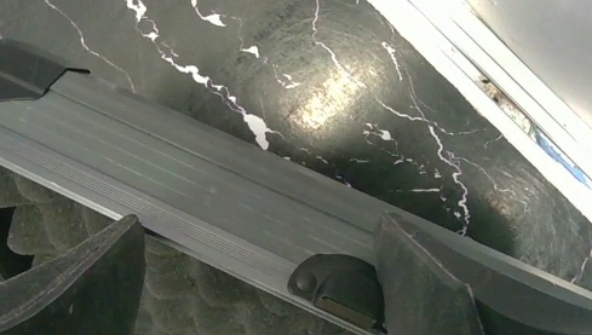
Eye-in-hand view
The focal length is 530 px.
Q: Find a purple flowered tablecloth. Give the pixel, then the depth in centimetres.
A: No purple flowered tablecloth in view.
